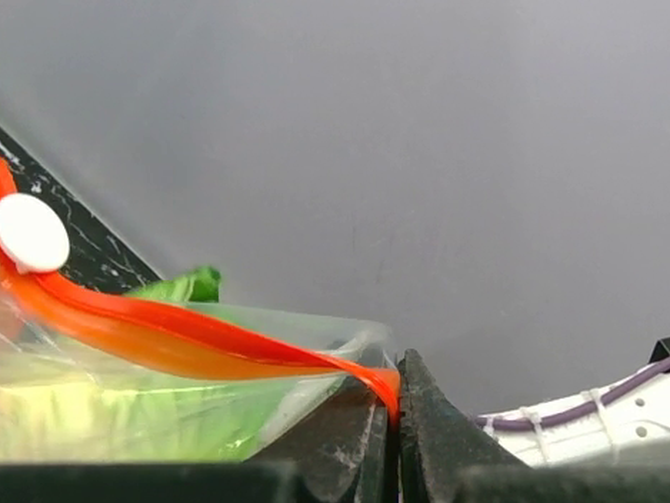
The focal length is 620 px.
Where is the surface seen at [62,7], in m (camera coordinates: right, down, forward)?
(-0.318, -0.286, 0.777)

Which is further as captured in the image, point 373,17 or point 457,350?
point 457,350

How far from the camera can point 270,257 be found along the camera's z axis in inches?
30.36

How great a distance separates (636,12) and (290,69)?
36.5cm

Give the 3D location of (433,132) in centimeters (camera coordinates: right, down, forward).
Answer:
(10.9, -13.0, 67.6)

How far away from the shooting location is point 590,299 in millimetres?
666

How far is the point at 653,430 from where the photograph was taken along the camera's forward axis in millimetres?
373

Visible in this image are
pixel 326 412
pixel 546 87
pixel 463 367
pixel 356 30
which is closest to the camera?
pixel 326 412

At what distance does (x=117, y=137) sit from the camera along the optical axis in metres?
0.80

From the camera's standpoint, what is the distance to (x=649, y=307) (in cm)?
64.9

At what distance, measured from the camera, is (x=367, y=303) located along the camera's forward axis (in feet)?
2.45

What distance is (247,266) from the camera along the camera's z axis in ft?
2.57

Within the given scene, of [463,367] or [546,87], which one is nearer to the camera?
[546,87]

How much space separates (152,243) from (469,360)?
0.42m

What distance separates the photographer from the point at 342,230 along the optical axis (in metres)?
0.73

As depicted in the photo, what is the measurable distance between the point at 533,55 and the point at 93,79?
1.696ft
